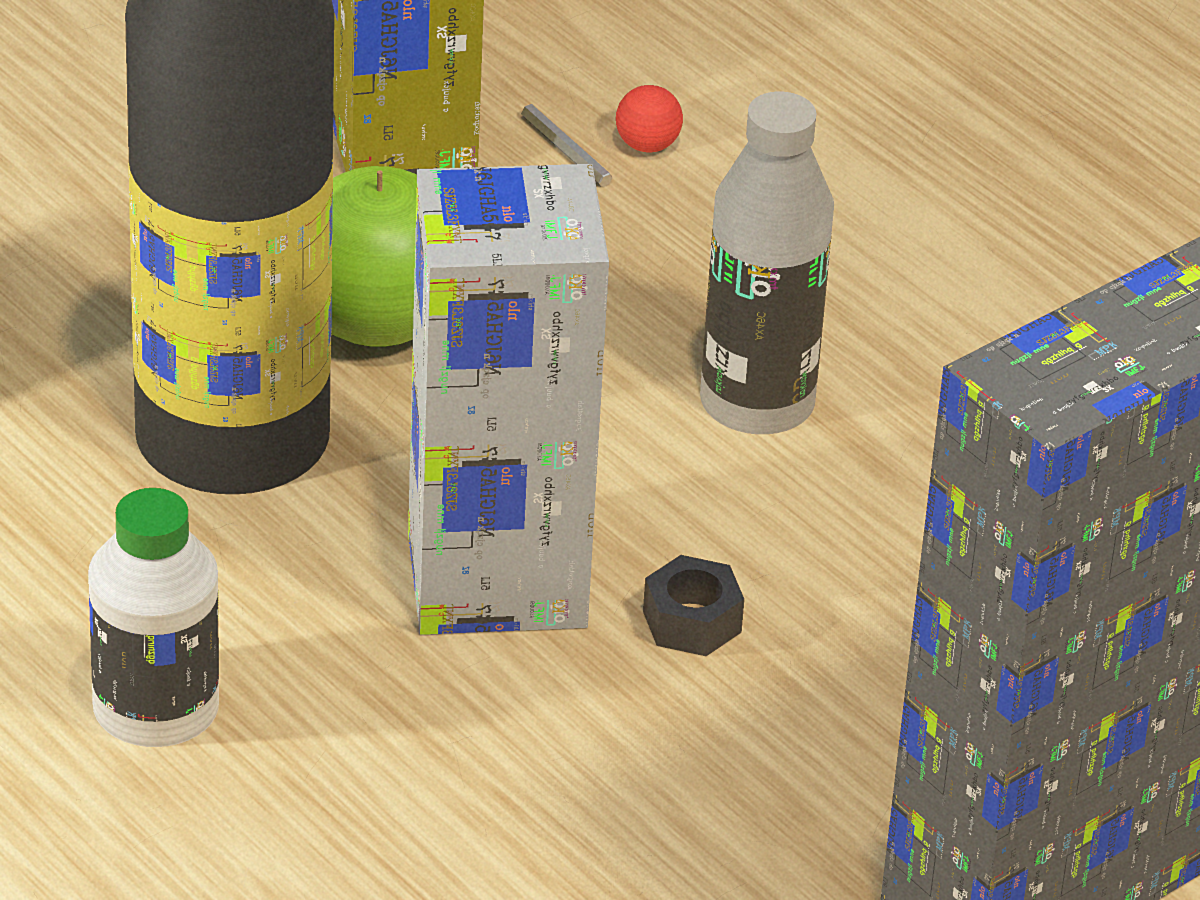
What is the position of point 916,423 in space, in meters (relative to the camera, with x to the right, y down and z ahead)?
(0.145, -0.012, 2.251)

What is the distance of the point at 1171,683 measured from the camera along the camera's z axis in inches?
76.22

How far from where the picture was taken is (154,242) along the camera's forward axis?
2.116m

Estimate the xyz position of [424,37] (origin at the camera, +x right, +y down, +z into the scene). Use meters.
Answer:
(-0.082, -0.193, 2.307)

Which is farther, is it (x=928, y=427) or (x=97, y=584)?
(x=928, y=427)

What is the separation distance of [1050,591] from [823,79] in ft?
2.151

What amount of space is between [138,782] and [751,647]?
0.903ft

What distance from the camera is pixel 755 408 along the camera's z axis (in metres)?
2.231

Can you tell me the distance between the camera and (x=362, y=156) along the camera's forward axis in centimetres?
234.6

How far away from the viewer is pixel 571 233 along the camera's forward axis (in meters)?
2.015

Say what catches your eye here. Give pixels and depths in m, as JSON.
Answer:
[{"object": "ball", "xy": [649, 118], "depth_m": 2.372}]

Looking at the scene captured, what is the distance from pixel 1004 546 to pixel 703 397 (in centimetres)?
43.7

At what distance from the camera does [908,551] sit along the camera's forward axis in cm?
218.5

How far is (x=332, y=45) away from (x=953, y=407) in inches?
15.22

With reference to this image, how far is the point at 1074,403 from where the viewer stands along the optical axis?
180.2 cm

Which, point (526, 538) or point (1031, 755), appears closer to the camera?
point (1031, 755)

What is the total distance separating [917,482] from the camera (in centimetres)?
222.1

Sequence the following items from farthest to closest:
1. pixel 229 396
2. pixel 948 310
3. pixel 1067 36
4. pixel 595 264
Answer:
pixel 1067 36
pixel 948 310
pixel 229 396
pixel 595 264
